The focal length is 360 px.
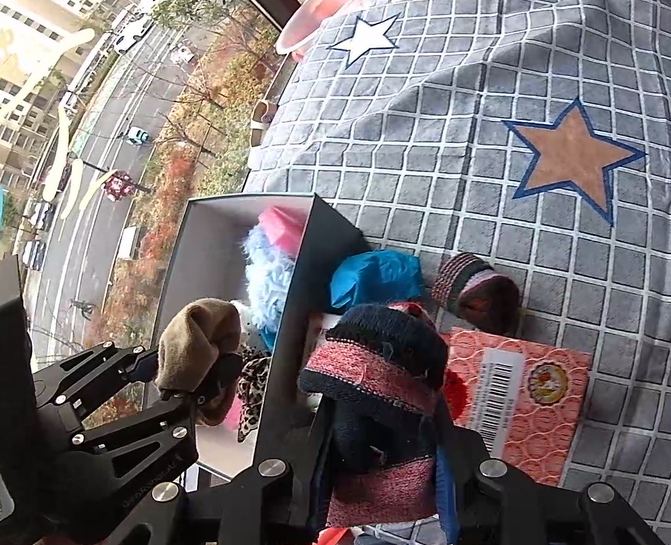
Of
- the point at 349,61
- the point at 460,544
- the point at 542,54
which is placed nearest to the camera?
the point at 460,544

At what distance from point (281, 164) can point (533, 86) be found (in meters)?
0.345

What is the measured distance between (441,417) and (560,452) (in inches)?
3.88

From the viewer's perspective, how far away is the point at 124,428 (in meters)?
0.139

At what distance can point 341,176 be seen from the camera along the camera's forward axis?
43.1cm

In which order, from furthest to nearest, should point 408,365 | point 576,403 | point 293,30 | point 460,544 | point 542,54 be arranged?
point 293,30 > point 542,54 > point 576,403 > point 408,365 > point 460,544

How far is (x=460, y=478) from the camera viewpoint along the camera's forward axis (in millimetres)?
67

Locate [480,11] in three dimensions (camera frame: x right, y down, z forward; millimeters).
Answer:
(188, -385, 383)

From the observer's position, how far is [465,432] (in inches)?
3.42

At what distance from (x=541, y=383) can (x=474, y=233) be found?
21.2cm

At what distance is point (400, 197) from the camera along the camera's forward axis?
0.384 metres

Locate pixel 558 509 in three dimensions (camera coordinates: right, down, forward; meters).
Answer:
(0.047, 0.050, 0.053)

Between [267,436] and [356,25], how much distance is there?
0.609 meters

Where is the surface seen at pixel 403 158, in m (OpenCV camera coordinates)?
(0.075, -0.132, 0.392)

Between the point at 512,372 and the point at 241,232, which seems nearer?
the point at 512,372

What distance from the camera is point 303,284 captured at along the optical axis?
320 mm

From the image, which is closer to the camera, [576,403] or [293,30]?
[576,403]

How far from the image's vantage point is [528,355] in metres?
0.153

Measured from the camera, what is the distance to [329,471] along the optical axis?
8.5cm

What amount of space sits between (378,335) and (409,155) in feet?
1.096

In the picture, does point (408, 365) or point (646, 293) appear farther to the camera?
point (646, 293)

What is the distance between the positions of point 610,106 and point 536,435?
369 mm

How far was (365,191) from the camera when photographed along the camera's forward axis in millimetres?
409
